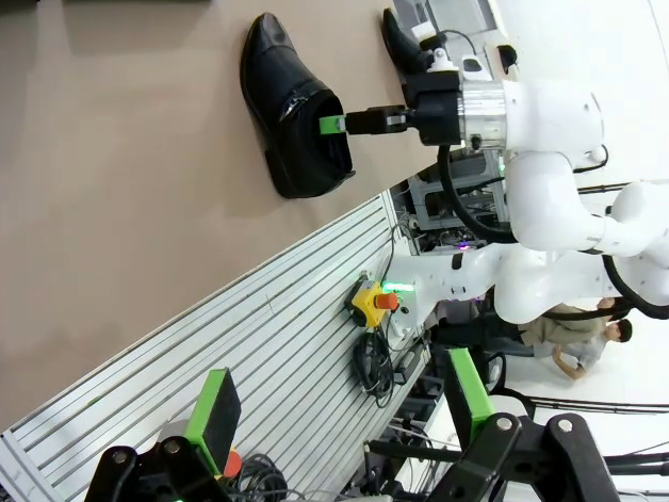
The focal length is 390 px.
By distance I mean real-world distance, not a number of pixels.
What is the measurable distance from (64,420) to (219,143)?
40.2 centimetres

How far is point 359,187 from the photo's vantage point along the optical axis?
0.686 metres

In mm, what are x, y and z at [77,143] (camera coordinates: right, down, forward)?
(-242, -102, 300)

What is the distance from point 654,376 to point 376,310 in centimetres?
293.0

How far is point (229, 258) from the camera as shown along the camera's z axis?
44.6 centimetres

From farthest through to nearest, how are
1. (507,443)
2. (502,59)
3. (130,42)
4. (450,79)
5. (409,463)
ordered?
(502,59) > (409,463) > (450,79) > (130,42) > (507,443)

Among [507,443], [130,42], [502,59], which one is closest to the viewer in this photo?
[507,443]

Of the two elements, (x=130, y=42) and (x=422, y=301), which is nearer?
(x=130, y=42)

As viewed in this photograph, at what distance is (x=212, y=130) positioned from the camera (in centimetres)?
43.4

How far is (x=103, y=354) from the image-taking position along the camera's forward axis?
0.313 metres

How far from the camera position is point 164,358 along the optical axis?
1.650 feet

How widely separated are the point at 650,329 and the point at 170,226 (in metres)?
3.762

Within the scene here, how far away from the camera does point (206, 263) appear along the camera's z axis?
420 millimetres

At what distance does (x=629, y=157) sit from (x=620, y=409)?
2.133m

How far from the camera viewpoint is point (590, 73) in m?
2.630

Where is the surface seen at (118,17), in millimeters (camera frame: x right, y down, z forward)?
(-236, -257, 324)

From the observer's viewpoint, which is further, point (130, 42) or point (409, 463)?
point (409, 463)

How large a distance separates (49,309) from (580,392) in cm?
336.9

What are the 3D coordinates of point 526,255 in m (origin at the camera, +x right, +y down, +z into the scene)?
(0.416, 0.008, 0.771)

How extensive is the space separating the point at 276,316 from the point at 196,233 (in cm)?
31.3

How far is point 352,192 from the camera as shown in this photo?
66.4 centimetres

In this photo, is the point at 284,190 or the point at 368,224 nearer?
the point at 284,190

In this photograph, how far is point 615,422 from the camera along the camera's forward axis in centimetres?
209.7
